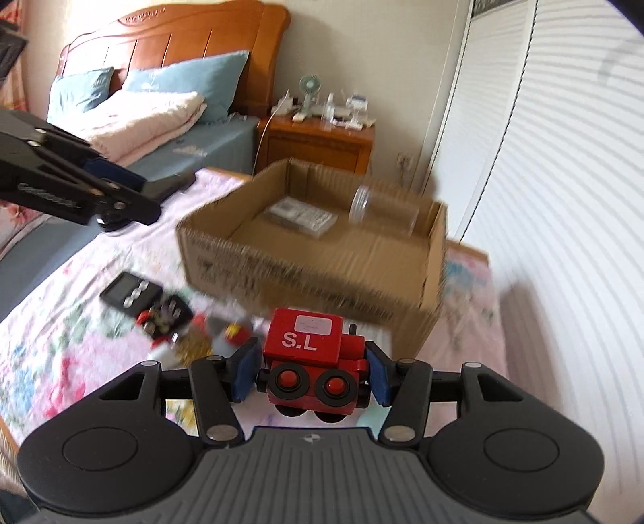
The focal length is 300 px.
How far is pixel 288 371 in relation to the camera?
0.385ft

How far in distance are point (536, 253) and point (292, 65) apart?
4.514ft

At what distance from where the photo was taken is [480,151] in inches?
30.07

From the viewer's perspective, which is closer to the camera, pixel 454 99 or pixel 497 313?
pixel 497 313

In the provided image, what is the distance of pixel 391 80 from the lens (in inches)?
47.29

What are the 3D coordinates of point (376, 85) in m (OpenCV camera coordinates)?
(0.313, -0.940, 1.232)

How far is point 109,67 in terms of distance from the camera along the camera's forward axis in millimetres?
1113

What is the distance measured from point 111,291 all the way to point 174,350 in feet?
0.478

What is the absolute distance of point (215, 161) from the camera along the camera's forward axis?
0.918m

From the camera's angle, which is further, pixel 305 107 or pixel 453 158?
pixel 305 107

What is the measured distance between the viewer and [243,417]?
8.56 inches

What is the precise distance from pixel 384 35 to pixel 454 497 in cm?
159.4

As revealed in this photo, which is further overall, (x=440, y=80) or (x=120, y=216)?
(x=440, y=80)

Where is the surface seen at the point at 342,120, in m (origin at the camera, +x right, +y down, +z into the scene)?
(0.138, -0.720, 1.243)

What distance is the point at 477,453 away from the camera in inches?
1.79

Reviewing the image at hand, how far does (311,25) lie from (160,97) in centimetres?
78.7

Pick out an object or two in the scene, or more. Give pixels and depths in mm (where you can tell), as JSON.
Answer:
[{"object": "black timer", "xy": [129, 296], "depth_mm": 282}, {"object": "red toy train", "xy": [314, 362], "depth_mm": 121}, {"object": "flowered bedspread", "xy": [60, 343], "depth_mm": 228}, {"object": "flat grey pack", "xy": [302, 215], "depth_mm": 403}, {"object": "clear jar", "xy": [382, 210]}, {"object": "cardboard box", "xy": [305, 277], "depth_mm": 240}]

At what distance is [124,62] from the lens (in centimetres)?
113.2
